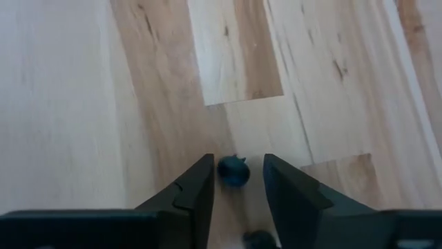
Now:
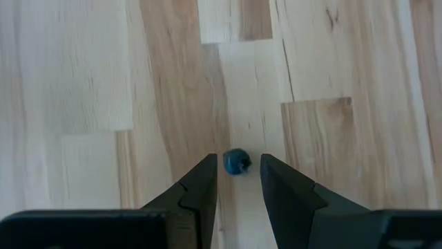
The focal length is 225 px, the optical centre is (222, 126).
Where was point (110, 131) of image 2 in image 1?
hidden
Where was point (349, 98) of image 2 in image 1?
[369, 154]
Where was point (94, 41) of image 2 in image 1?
[73, 109]
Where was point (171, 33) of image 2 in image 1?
[169, 95]
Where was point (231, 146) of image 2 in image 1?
[250, 224]
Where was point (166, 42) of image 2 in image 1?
[163, 106]
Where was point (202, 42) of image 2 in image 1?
[206, 103]
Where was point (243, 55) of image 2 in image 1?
[253, 115]
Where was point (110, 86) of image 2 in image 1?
[96, 165]
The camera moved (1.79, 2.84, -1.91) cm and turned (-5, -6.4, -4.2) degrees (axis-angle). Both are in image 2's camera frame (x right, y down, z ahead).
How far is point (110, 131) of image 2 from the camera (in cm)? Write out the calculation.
In image 1: hidden, so can't triangulate
Depth by eye ~ 13.1 cm
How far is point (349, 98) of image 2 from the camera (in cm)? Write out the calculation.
In image 1: (369, 154)
Lens distortion: small
Corrected for the turn = (369, 154) rotated by (5, 6.4, 4.2) degrees = (404, 148)
Disparity in x = 404 - 349 = 55 px
Pixels from centre = 404 - 222 = 182 px
Depth = (focal length * move right - pixels from centre * move ahead) / disparity = (225 * 1.79 - 182 * (-1.91)) / 55 = (402.75 - (-347.62)) / 55 = 750.37 / 55 = 13.6 cm
